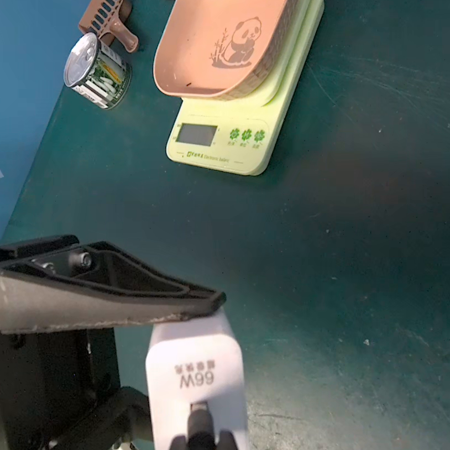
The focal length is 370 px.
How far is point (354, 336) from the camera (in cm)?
26.9
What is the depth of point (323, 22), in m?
0.354
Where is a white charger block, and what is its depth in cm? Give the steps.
Position in the image: (196, 354)
Edges: (149, 402), (244, 394)
Span in pixels = √((244 − 149)² + (402 − 394)²) = 95 px
True span ≈ 2.8 cm
Distance = focal length × true span / span in pixels = 370 × 2.8 / 95 = 10.9 cm
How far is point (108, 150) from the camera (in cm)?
53.6
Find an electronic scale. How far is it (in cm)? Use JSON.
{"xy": [225, 133], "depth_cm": 37.2}
